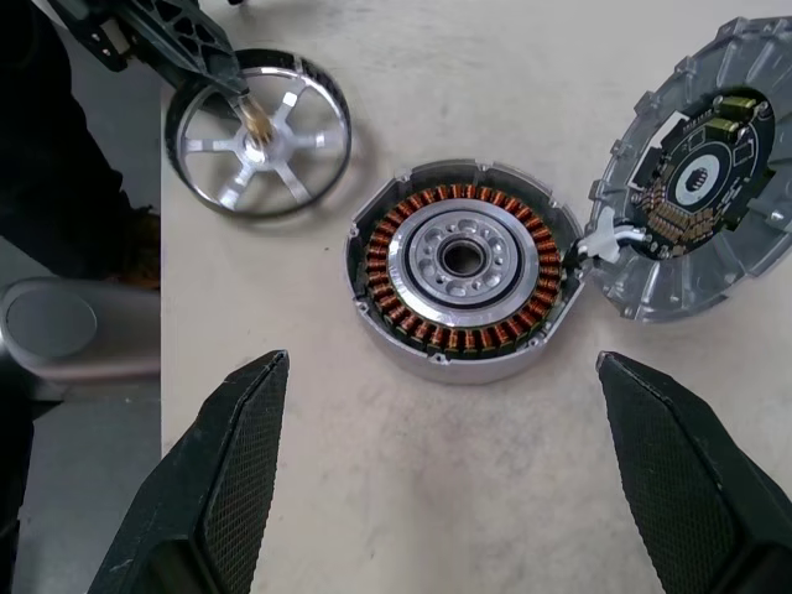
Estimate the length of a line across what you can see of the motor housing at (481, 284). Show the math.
Physical span ≈ 9.0 cm
Edges: (383, 186), (543, 346)
Apparent span = √((543 - 383)² + (346 - 186)²) = 226 px
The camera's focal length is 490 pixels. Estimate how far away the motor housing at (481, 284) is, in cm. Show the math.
Depth = focal length × physical span / apparent span = 490 × 9.0 / 226 = 19.5 cm
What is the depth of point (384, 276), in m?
0.189
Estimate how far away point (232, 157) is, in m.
0.249
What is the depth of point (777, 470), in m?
0.169
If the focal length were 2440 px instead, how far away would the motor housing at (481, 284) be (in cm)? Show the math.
Depth = focal length × physical span / apparent span = 2440 × 9.0 / 226 = 97.2 cm
